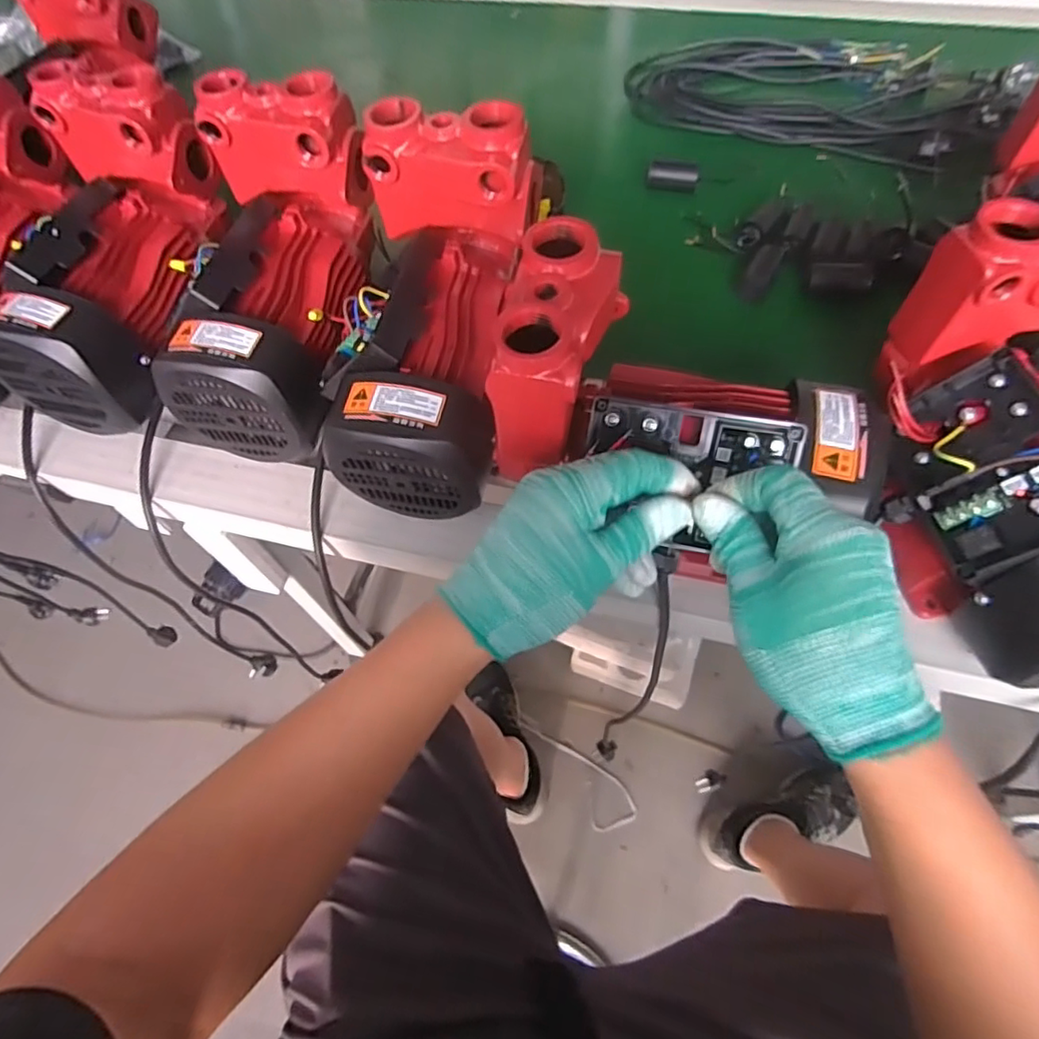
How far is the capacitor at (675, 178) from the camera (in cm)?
67.5
